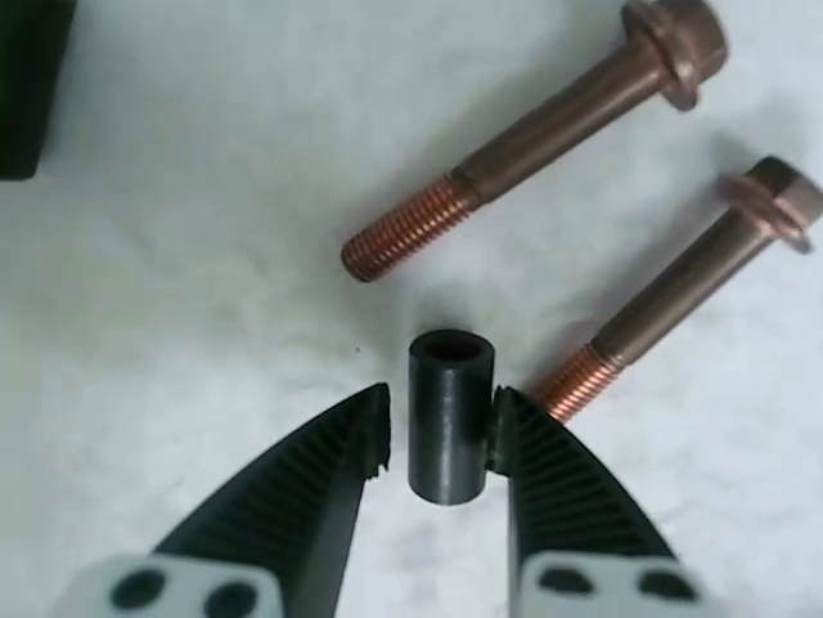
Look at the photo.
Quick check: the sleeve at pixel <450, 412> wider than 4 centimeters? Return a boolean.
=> False
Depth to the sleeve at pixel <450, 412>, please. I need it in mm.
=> 116 millimeters
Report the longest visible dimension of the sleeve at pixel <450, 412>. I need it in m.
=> 0.037 meters
